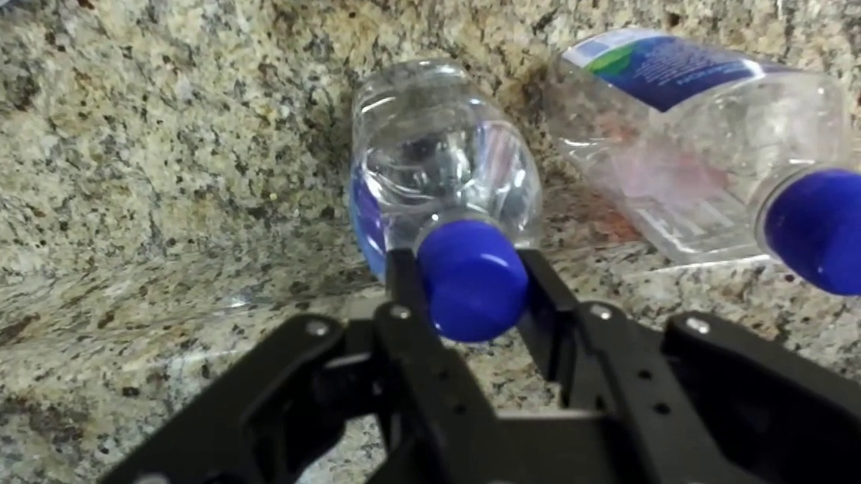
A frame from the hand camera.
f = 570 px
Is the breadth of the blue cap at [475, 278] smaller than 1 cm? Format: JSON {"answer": false}
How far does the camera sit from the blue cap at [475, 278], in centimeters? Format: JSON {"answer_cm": 15}
